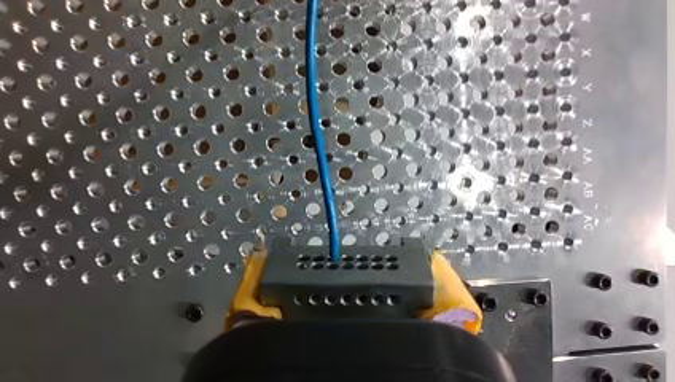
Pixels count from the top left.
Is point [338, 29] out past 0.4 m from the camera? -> No
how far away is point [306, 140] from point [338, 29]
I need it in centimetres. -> 6.5 cm
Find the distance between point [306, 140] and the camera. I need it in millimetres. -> 277 mm
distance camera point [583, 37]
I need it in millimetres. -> 276 mm
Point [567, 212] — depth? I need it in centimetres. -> 28.6 cm
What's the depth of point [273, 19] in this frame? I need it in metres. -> 0.265 m
